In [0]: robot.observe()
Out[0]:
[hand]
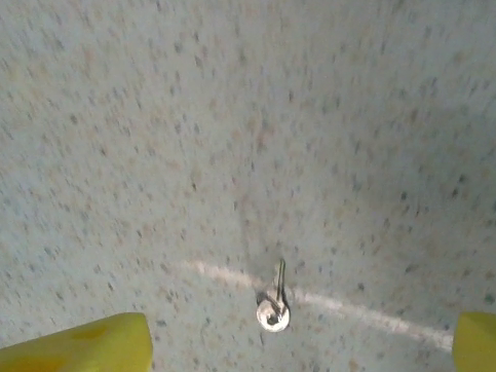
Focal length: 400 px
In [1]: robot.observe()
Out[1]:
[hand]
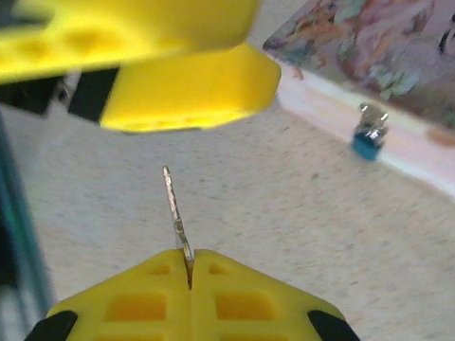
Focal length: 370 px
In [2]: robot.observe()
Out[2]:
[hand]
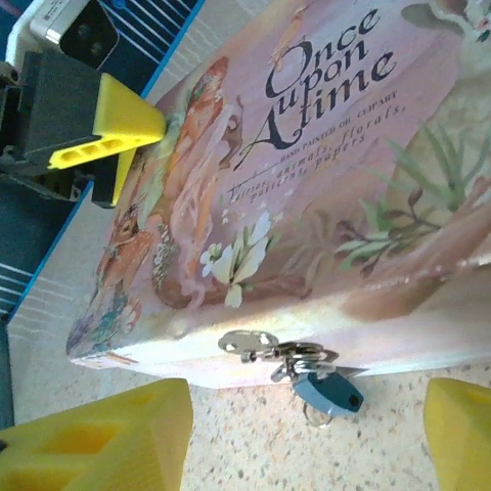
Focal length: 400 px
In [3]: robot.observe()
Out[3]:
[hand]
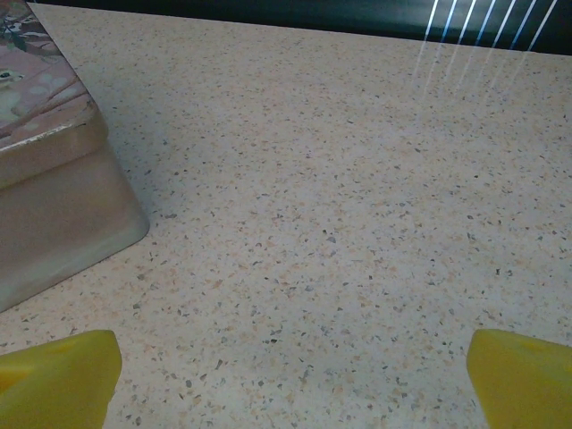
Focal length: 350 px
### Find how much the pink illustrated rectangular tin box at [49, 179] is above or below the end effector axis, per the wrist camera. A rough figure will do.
up 21mm

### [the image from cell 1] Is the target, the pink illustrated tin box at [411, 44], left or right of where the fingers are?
right

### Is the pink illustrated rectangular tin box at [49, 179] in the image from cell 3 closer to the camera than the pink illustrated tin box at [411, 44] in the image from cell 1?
yes

